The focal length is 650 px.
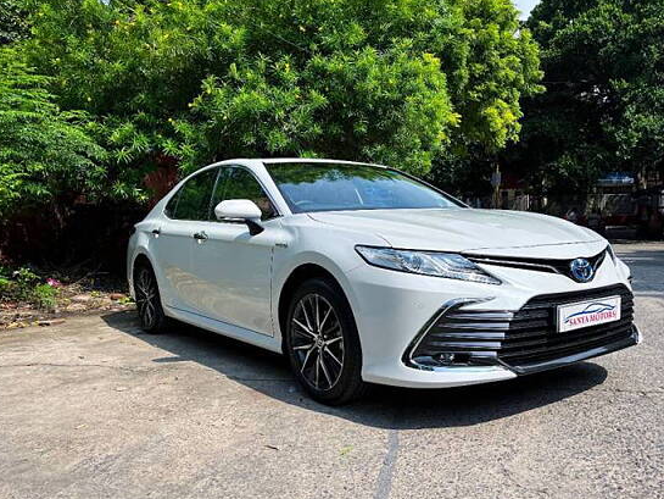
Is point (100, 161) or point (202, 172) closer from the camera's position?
point (202, 172)

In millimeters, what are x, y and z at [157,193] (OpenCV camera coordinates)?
(-2520, -810, 9523)

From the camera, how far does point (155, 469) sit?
2932 mm

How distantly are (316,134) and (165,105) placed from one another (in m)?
2.18

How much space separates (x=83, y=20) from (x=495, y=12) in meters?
11.7

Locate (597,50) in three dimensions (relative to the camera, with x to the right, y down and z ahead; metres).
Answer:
(9.34, -6.98, 22.68)

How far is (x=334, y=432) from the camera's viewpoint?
10.7 ft

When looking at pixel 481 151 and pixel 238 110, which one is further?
pixel 481 151

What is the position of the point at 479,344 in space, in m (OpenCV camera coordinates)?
(0.71, 0.46, 3.11)

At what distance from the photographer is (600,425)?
314 centimetres

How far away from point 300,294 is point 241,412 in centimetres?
74

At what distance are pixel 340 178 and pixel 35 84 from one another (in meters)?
5.52

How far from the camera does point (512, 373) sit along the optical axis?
312cm

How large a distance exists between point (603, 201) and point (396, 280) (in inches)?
1068

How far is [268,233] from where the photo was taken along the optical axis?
4.09m

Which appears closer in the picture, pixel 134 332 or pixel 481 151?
pixel 134 332

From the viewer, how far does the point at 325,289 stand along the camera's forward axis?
3.55 m

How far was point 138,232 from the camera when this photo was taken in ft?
20.1

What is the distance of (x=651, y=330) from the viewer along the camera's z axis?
5.49 meters

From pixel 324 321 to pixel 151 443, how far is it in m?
1.08

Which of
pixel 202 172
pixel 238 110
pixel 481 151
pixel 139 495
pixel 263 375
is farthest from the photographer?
pixel 481 151

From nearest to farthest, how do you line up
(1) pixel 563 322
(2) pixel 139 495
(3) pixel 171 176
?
(2) pixel 139 495
(1) pixel 563 322
(3) pixel 171 176

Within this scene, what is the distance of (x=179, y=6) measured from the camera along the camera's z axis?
8.52 metres
